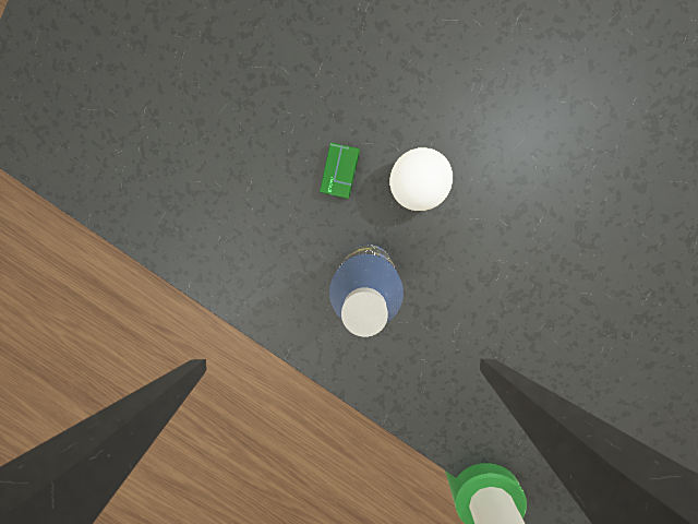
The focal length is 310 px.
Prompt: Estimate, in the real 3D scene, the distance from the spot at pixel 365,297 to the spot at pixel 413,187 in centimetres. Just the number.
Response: 16.0

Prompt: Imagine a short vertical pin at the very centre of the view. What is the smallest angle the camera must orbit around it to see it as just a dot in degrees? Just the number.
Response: 9

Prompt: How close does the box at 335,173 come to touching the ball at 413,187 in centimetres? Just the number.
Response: 4.4

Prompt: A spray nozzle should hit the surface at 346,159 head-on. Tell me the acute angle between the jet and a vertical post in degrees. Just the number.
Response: 0

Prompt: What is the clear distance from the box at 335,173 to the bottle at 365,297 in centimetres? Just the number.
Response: 5.8

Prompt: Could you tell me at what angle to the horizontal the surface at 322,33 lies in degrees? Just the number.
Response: 0

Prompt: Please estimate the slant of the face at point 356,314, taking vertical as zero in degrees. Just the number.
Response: 90

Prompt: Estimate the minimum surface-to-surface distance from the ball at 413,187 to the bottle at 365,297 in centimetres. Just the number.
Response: 5.4

